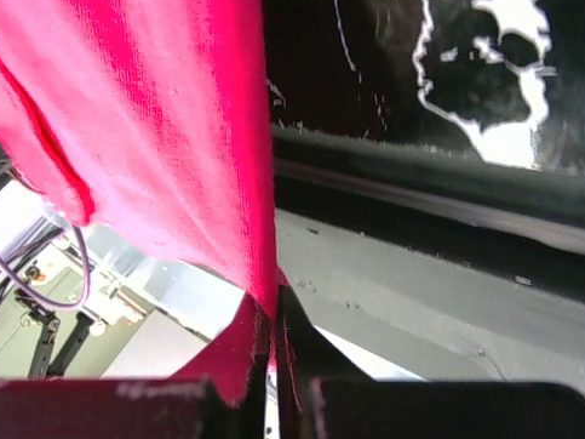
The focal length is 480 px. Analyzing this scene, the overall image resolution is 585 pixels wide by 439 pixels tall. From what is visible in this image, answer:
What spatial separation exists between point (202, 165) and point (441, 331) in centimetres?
11.4

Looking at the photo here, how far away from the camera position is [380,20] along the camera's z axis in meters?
0.09

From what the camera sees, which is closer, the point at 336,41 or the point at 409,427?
the point at 409,427

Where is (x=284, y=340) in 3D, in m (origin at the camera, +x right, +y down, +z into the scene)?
(-0.002, 0.025, 0.098)

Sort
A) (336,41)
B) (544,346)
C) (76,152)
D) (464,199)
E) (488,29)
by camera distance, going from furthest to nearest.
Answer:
(76,152) > (544,346) > (464,199) > (336,41) > (488,29)

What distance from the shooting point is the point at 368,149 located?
0.395ft

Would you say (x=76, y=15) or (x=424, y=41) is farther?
(x=76, y=15)

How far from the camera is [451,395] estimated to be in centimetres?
3.3

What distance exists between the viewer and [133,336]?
2.48 meters

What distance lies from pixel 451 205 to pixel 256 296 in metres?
0.06

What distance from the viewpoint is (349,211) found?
0.511 feet

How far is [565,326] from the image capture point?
128 millimetres

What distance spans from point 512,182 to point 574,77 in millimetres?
31

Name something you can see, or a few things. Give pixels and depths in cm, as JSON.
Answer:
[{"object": "red cloth", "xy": [128, 93], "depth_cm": 11.6}]

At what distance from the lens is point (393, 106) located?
0.333ft

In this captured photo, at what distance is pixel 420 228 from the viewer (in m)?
0.14

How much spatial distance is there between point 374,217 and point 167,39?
8.5 centimetres

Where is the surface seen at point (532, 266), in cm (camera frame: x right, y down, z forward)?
(6.2, 1.2, 12.3)
